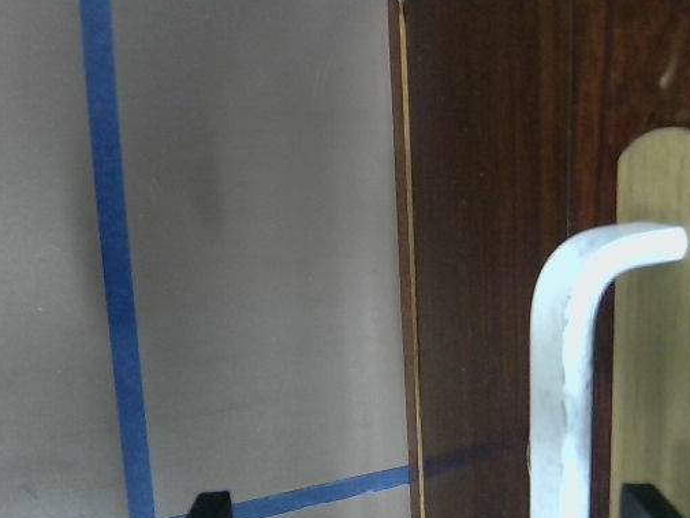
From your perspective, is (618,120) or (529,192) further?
(529,192)

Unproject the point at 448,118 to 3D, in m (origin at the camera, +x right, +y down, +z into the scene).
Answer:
(0.038, -0.052, 0.234)

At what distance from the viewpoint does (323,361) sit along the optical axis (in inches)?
11.62

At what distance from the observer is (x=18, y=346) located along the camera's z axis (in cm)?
25.1

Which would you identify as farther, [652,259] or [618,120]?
[618,120]

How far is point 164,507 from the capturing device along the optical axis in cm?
28.3

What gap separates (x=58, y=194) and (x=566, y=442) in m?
0.20

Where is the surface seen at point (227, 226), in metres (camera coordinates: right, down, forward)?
(-0.048, -0.014, 0.268)

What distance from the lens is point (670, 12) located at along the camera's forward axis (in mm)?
137

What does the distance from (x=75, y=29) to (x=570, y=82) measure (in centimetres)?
17.4

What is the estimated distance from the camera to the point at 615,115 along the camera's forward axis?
155mm

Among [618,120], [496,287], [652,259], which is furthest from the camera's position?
[496,287]

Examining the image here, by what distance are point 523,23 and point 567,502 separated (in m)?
0.13

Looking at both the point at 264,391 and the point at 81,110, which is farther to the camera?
the point at 264,391

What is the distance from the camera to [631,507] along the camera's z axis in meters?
0.13

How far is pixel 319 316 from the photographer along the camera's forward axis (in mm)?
290

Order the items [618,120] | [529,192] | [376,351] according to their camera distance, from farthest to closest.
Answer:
[376,351], [529,192], [618,120]

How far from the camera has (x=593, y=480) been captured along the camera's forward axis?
172 mm

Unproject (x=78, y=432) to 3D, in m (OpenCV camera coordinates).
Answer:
(-0.108, 0.071, 0.264)

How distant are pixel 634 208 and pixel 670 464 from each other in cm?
6.1

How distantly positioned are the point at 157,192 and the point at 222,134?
0.112 feet

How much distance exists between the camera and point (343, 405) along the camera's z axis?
30.3cm

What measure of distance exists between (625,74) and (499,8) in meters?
0.06
